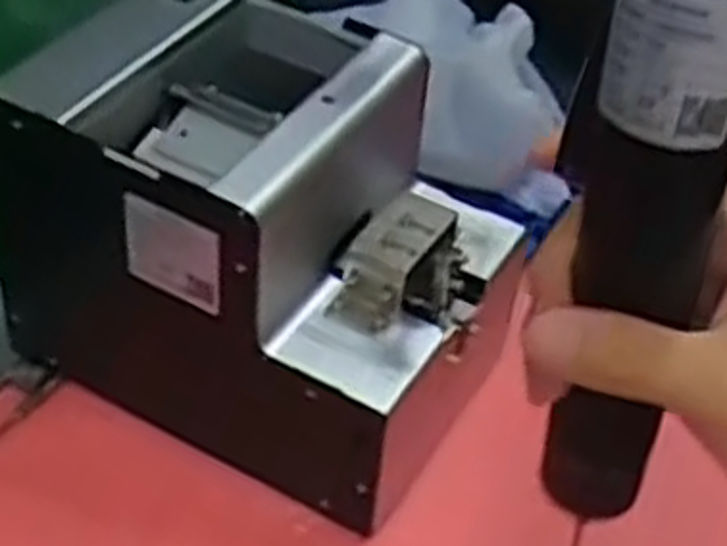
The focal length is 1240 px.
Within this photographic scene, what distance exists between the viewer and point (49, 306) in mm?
501

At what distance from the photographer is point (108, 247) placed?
1.496 ft

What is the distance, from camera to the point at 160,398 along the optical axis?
0.507 m

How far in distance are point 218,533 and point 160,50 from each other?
190 millimetres

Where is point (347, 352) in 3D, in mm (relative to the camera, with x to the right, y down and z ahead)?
(-6, 29, 458)

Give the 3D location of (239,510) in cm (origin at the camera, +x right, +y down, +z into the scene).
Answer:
(-4.9, 9.4, 49.6)

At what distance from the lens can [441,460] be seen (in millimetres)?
492

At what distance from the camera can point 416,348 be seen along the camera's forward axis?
46.3 cm

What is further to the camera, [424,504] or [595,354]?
[424,504]

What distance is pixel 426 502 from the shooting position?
0.491 m

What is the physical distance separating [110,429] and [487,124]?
0.225 metres

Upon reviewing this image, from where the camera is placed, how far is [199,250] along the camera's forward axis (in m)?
0.433

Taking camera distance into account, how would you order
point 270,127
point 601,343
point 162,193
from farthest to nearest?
point 270,127
point 162,193
point 601,343

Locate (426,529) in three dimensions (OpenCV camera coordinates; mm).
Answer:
(25, 101, 489)

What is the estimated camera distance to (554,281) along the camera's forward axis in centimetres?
35.6

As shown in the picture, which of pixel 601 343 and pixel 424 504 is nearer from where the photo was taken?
pixel 601 343

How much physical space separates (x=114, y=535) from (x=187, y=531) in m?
0.027

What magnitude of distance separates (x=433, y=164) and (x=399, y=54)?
12.2 cm

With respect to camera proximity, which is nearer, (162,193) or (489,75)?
(162,193)

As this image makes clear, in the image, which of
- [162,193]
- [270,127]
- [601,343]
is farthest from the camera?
[270,127]

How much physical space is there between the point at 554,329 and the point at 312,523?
19.5 centimetres

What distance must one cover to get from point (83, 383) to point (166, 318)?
0.266ft

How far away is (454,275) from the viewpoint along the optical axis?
1.603 feet
